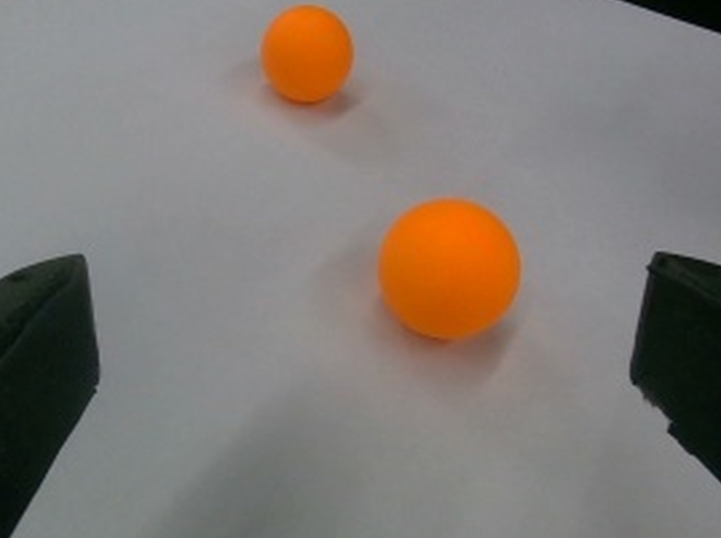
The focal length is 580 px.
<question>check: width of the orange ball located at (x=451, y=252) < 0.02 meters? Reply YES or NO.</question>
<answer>NO</answer>
